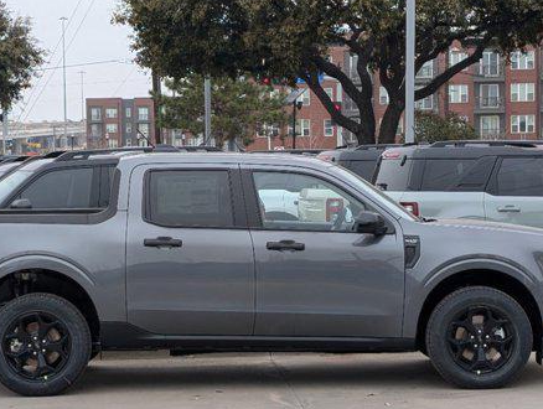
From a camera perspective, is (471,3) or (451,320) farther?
(471,3)

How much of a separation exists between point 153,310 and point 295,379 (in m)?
1.58

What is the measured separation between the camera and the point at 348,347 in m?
8.57

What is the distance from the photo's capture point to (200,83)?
53.9 meters

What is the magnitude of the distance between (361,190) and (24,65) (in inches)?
1414

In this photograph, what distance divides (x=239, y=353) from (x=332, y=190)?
7.38 feet

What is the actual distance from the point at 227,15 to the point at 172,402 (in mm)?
25267

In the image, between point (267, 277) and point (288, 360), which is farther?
point (288, 360)

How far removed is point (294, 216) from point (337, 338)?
1027 mm

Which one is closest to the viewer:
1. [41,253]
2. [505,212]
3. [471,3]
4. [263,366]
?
[41,253]

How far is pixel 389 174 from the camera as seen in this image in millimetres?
15017

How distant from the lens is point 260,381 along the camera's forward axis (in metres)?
9.28

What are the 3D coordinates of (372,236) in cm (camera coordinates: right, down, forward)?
(79, 25, 854)

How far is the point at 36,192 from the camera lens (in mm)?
10732

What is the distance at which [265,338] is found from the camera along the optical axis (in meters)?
8.48

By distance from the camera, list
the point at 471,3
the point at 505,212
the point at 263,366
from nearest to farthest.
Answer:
the point at 263,366 → the point at 505,212 → the point at 471,3

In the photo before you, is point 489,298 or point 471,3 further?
point 471,3

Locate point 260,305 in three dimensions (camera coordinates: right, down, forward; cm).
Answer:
(-8, 79, 844)

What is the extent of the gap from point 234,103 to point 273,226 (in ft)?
164

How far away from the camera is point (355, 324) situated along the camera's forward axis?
848 centimetres

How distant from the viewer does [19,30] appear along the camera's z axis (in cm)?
4265

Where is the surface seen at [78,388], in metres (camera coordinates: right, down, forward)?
(-1.60, 1.53, 8.95)

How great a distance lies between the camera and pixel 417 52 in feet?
112
